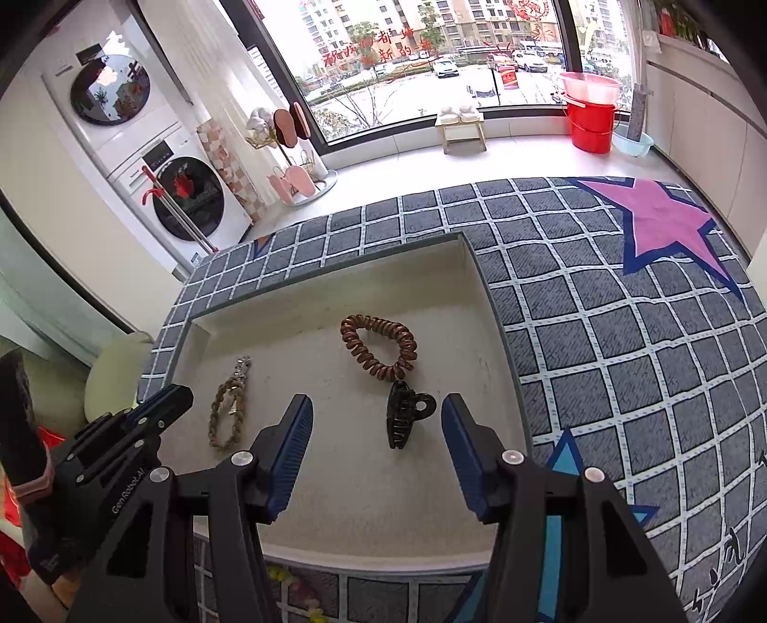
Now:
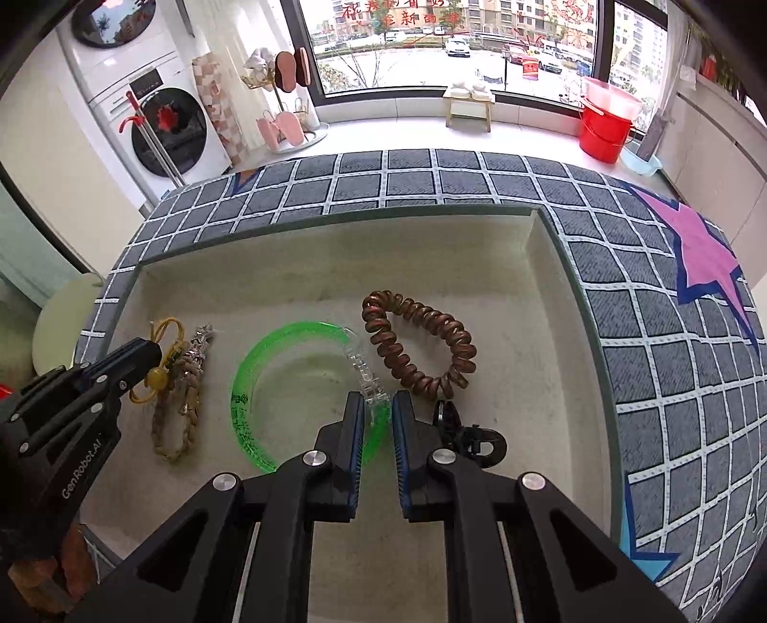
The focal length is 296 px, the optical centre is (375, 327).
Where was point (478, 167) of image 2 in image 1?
[435, 204]
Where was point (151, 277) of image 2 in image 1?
[199, 327]
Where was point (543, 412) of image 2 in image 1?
[477, 382]
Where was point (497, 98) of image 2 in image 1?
[486, 116]
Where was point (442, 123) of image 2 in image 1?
[440, 151]
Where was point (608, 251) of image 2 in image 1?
[545, 247]
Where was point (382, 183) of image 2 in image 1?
[362, 234]
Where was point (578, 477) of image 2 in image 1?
[511, 429]
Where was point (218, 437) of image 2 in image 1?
[256, 428]
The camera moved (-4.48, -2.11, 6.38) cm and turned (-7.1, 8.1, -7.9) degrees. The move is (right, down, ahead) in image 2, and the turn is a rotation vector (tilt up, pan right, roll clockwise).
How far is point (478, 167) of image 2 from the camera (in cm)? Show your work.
Same point in image 1: (435, 204)
Lens distortion: too large to triangulate
Estimated depth: about 21.4 cm
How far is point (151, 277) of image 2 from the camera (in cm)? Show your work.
Same point in image 1: (199, 327)
Lens distortion: too large to triangulate
Estimated depth: about 18.5 cm
